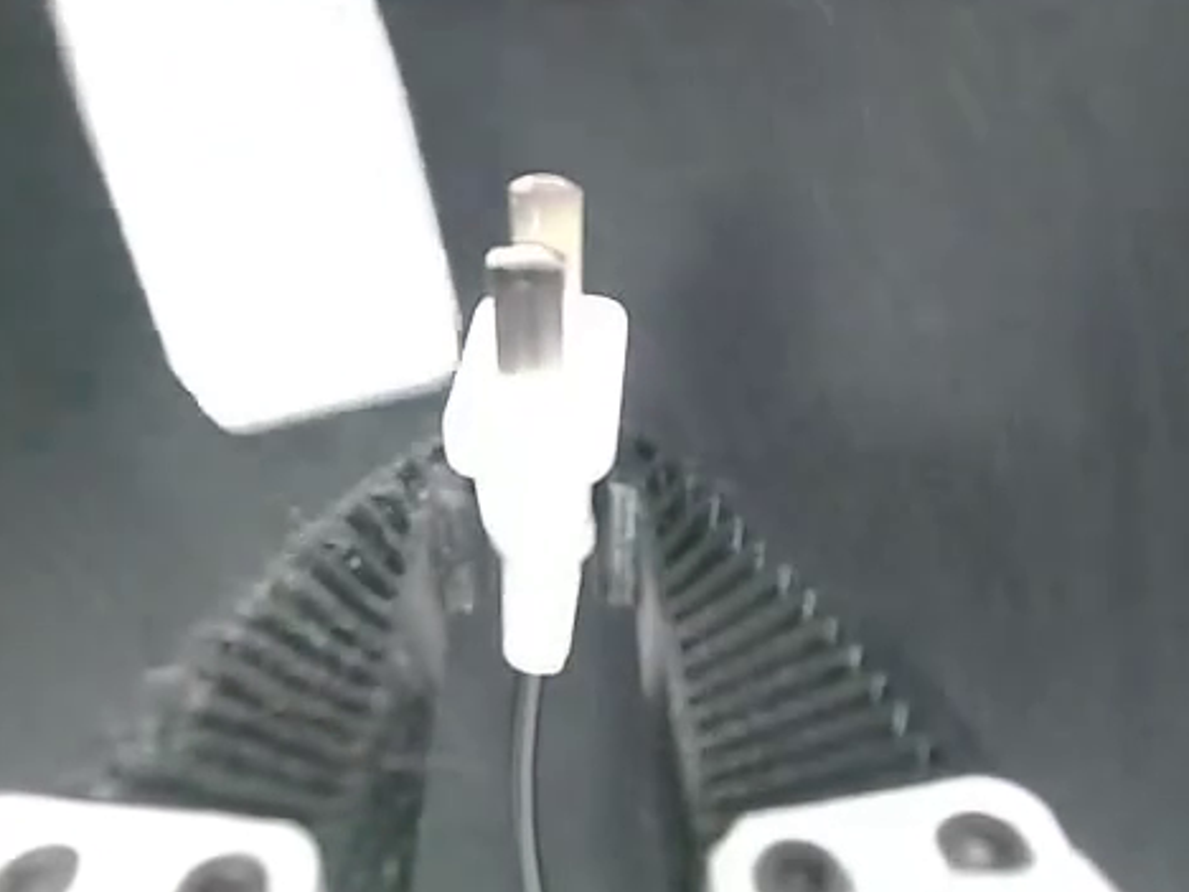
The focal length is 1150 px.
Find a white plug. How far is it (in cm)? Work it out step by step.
Pixel: (532, 418)
Edge pixels: (447, 402), (615, 442)
Size in pixels = sqrt((615 - 447)^2 + (442 - 402)^2) = 173 px
True size ≈ 1.9 cm
Distance = focal length * true size / size in pixels = 1150 * 1.9 / 173 = 12.6 cm
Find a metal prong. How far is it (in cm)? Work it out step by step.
Pixel: (527, 273)
Edge pixels: (524, 242), (524, 372)
Size in pixels = 372 - 242 = 130 px
True size ≈ 1.3 cm
Distance = focal length * true size / size in pixels = 1150 * 1.3 / 130 = 11.5 cm
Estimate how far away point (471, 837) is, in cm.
16.5
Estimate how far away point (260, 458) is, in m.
0.148
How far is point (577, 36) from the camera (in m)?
0.138
